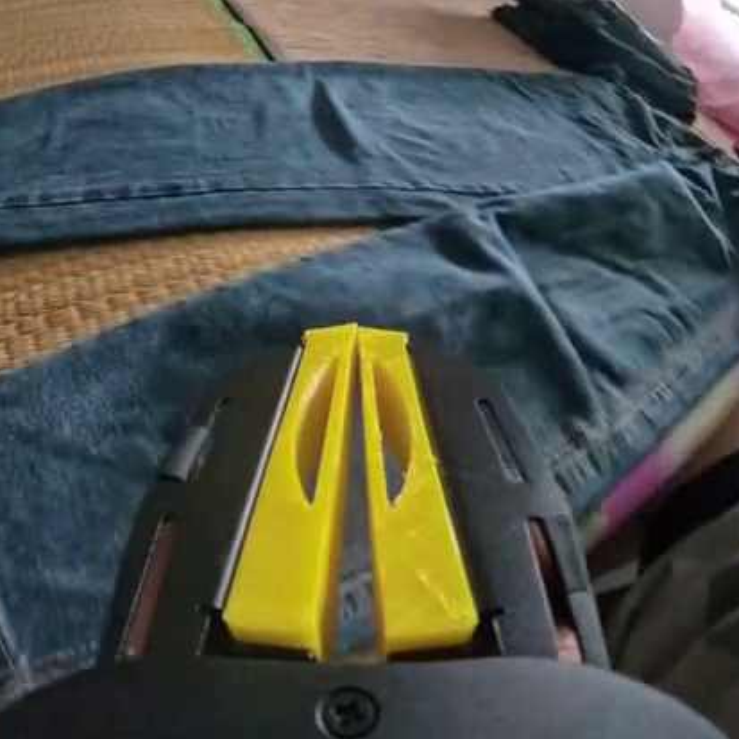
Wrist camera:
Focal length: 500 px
Operator: Checking: how far is the blue jeans @ (287,152) from my camera right now?
A) 144 cm B) 81 cm C) 46 cm D) 255 cm
Robot: C)
Operator: Compare the depth of the spot at (34,95) and the spot at (72,566). Which is farther?
A) the spot at (72,566) B) the spot at (34,95)
Robot: B)
Operator: Can you see whether the spot at (45,247) or the spot at (537,99) is farther from the camera?
A) the spot at (45,247) B) the spot at (537,99)
Robot: B)
Operator: please estimate depth for the spot at (195,213)
A) 37 cm B) 17 cm C) 4 cm D) 8 cm
Robot: A)
Operator: Based on this photo, what's the distance between the spot at (256,260) and the blue jeans @ (287,152)?
A) 15 cm B) 21 cm
Robot: A)
Operator: Give the depth of the spot at (256,260) relative to the camera.
A) 111 cm B) 191 cm C) 37 cm D) 65 cm
Robot: C)
Operator: Please tell me the depth of the spot at (496,296) as seen from the camera.
A) 39 cm B) 22 cm
Robot: A)
